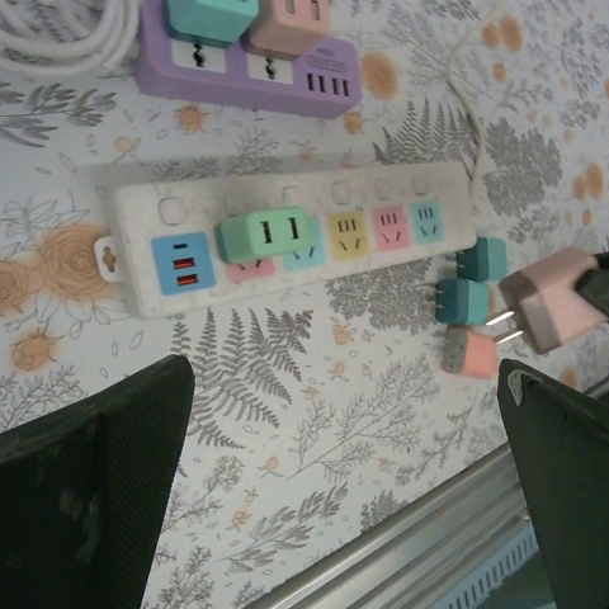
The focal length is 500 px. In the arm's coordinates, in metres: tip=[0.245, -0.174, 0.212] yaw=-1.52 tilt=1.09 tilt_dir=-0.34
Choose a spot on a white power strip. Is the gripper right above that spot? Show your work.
White power strip: pixel (382, 216)
Spot straight below the gripper: (156, 360)
Offset right in the image ≈ 0.158 m
Offset up in the image ≈ 0.111 m
Image right, in the arm's axes = (cos(yaw), sin(yaw)) = (cos(-1.52), sin(-1.52)) = (0.051, -0.999)
Image up, in the arm's axes = (-sin(yaw), cos(yaw)) = (0.999, 0.051)
Move = offset right × image right + offset up × image up = 0.158 × (0.051, -0.999) + 0.111 × (0.999, 0.051) = (0.119, -0.152) m
Goal = tip + move = (0.245, -0.174) + (0.119, -0.152) = (0.364, -0.326) m
Length of the move = √(0.119² + (-0.152)²) = 0.193 m
Lined up (within 0.02 m)? 0.193 ≥ 0.02, so no
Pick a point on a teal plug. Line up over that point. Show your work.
Teal plug: pixel (265, 234)
Spot straight below the gripper: (156, 360)
Offset right in the image ≈ 0.036 m
Offset up in the image ≈ 0.070 m
Image right, in the arm's axes = (cos(yaw), sin(yaw)) = (cos(-1.52), sin(-1.52)) = (0.051, -0.999)
Image up, in the arm's axes = (-sin(yaw), cos(yaw)) = (0.999, 0.051)
Move = offset right × image right + offset up × image up = 0.036 × (0.051, -0.999) + 0.070 × (0.999, 0.051) = (0.072, -0.032) m
Goal = tip + move = (0.245, -0.174) + (0.072, -0.032) = (0.317, -0.206) m
Length of the move = √(0.072² + (-0.032)²) = 0.079 m
Lined up to begin with (within 0.02 m)? 0.079 ≥ 0.02, so no
